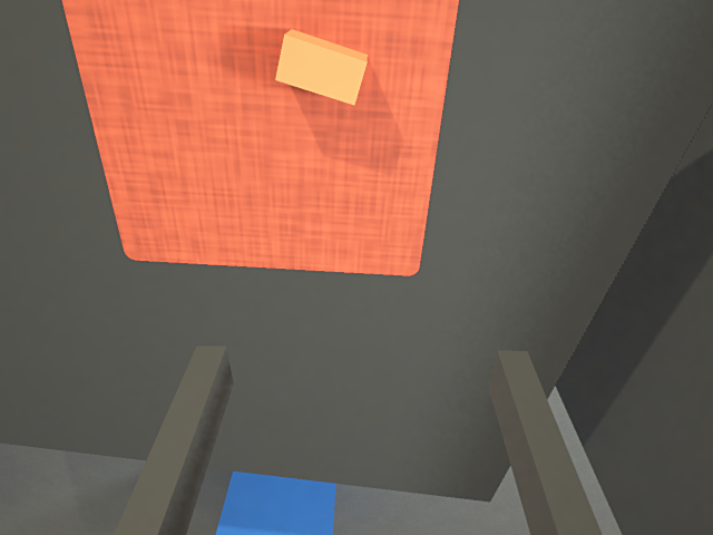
Need depth of point (488, 163) from the camera. Report lengths in cm.
The camera is 40.6 cm from point (488, 163).

What is the distance between point (143, 349) and the block at (321, 66), measured point to point? Report lengths in cm.
Estimated: 37.9 cm.

Find the distance between the block at (321, 66) and the camera. Report lengths in cm.
Roughly 33.3 cm from the viewpoint.

Need to know the nearer one: point (143, 349) or point (407, 64).
Point (407, 64) is nearer.

Q: distance between point (407, 64) and point (488, 163)? Report lengths in cm.
My estimate is 11.0 cm.

